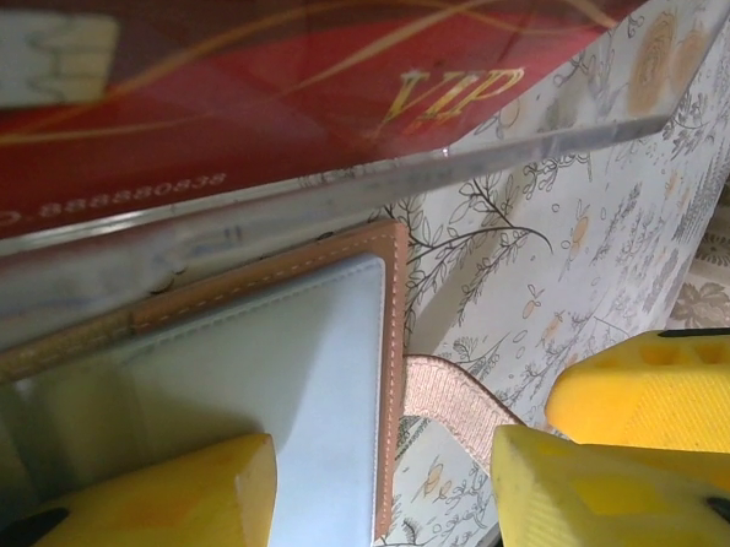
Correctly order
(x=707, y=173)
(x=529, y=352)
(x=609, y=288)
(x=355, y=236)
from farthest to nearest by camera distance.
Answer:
(x=707, y=173) > (x=609, y=288) > (x=529, y=352) > (x=355, y=236)

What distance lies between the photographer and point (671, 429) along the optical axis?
0.377ft

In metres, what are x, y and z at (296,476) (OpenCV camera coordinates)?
(-0.015, 0.045, 0.104)

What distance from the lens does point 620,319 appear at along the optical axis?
32.6 cm

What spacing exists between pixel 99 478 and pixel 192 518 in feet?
0.068

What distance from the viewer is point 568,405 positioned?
122 millimetres

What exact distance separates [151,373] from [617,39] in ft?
0.561

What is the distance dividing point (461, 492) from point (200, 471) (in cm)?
17.1

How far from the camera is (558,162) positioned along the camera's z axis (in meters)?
0.158

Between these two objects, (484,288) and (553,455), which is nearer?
(553,455)

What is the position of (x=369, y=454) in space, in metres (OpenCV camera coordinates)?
(0.001, 0.047, 0.124)

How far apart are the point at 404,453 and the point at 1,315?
12.4 cm

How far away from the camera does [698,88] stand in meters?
0.253

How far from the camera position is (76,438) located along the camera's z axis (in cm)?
6.8

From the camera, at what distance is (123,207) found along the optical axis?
6.3 centimetres

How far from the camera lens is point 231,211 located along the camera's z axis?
7.6 cm

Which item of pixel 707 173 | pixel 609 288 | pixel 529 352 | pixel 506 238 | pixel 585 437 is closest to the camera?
pixel 585 437

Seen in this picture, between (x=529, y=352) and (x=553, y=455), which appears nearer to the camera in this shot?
(x=553, y=455)

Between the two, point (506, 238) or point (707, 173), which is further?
point (707, 173)

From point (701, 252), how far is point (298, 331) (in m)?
0.582

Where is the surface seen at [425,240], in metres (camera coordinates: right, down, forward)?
(0.015, -0.008, 0.119)

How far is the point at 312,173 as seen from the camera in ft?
0.273

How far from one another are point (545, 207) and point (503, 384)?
7.9 cm
